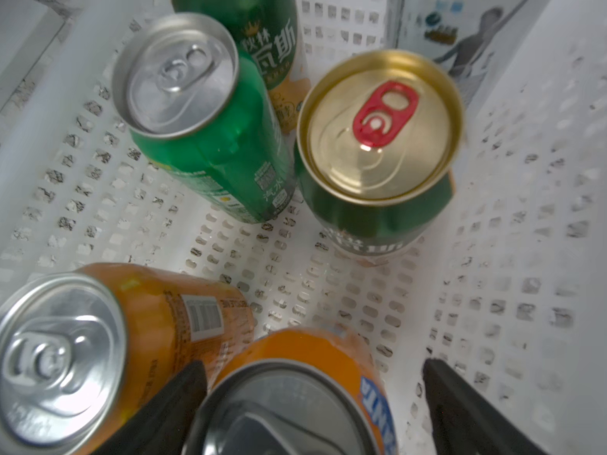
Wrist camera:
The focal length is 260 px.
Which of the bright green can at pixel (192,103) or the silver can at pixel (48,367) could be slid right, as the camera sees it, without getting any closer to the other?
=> the bright green can
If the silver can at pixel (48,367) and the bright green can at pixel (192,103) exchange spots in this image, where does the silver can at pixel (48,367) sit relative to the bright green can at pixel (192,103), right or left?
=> right
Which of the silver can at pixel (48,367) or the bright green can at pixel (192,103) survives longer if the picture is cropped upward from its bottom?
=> the bright green can
